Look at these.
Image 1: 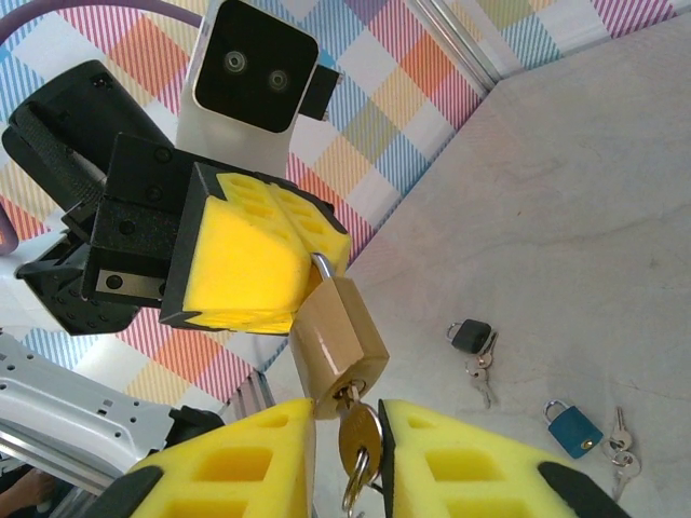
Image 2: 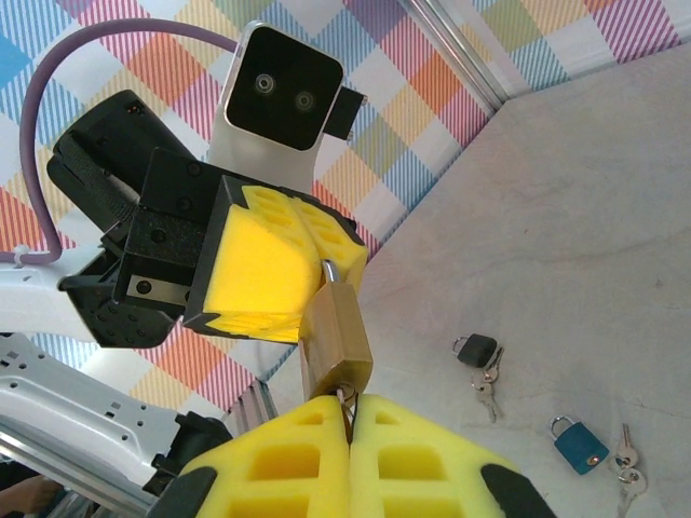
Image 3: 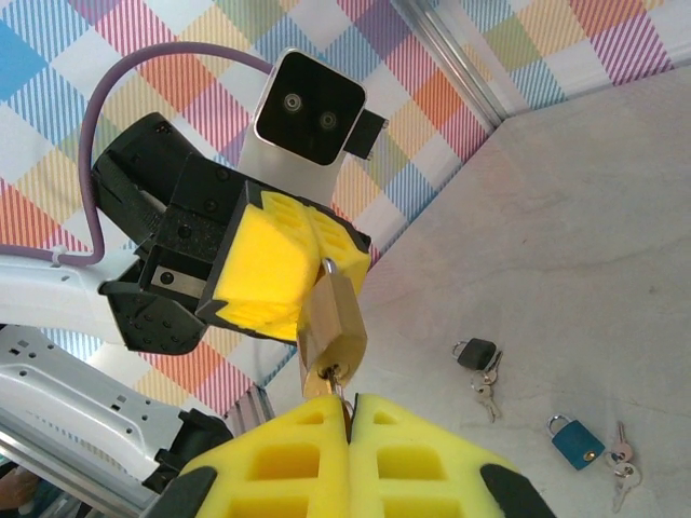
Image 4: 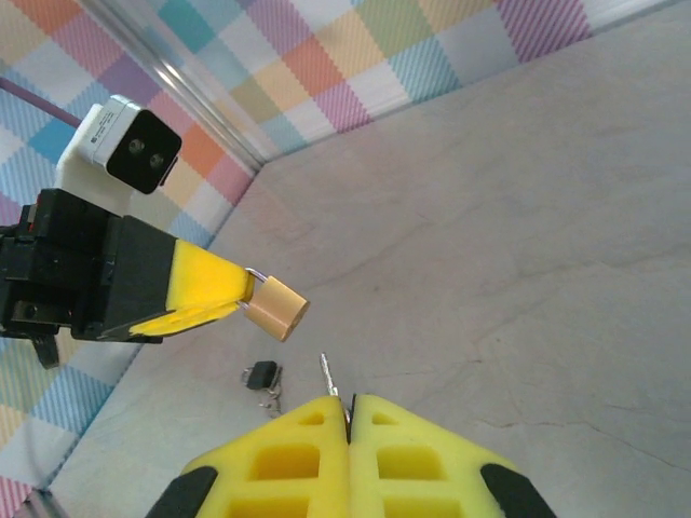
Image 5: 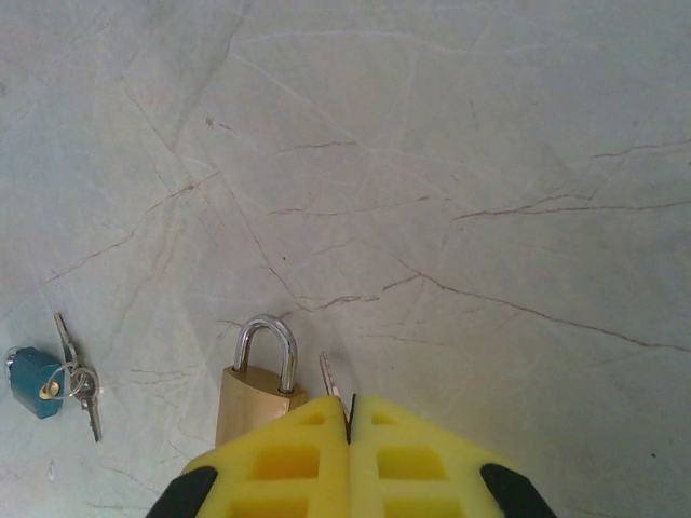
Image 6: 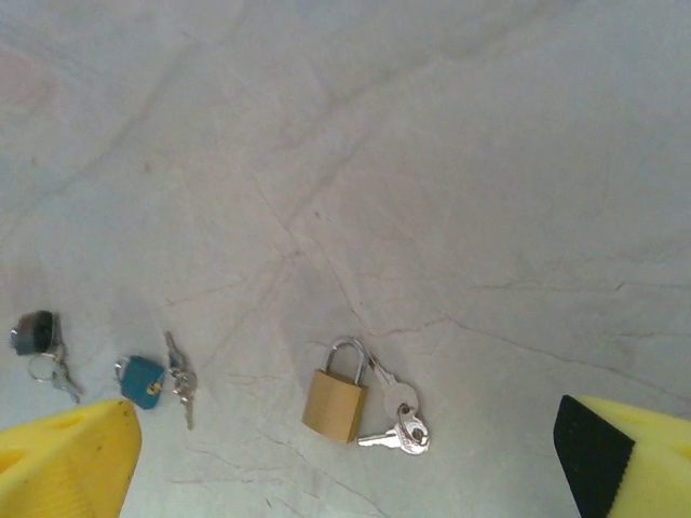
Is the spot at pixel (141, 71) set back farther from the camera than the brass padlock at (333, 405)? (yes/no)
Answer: yes
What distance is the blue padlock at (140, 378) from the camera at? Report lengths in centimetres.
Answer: About 24.4 centimeters from the camera.
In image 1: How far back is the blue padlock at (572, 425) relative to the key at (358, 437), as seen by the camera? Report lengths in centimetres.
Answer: Depth difference is 19.1 centimeters.
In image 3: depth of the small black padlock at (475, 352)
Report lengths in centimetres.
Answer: Looks like 41.8 centimeters.
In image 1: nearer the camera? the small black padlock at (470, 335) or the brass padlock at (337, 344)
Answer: The brass padlock.
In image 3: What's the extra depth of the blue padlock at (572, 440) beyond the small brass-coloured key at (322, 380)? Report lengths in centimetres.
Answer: Depth difference is 18.5 centimeters.
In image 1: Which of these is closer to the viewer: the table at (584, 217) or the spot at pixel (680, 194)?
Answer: The spot at pixel (680, 194), I think.
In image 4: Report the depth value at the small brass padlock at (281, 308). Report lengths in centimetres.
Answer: Estimated at 20.6 centimeters.
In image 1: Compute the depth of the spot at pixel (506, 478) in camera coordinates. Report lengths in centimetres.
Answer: Around 6.0 centimeters.
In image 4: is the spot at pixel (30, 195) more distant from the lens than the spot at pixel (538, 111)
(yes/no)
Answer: yes
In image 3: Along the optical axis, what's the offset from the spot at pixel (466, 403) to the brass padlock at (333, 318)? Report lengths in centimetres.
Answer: Close to -29.4 centimeters.
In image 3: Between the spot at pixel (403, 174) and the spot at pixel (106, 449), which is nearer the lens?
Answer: It looks like the spot at pixel (106, 449) is nearer.
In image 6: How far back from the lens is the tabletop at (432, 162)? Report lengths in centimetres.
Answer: I'd estimate 18.6 centimeters.
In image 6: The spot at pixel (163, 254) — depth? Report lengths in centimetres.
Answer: Close to 27.0 centimeters.
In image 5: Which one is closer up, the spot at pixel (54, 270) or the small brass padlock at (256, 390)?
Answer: The small brass padlock at (256, 390) is closer.
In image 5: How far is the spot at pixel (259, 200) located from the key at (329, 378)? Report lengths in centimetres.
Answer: Looks like 5.4 centimeters.
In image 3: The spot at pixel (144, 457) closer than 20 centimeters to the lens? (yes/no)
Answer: no
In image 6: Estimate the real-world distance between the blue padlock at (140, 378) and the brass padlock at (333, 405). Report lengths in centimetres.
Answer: approx 13.0 centimeters
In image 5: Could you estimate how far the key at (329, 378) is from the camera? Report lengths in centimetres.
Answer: 11.0 centimeters, roughly.
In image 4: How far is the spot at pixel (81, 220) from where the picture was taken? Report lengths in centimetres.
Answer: It's 20.5 centimeters away.
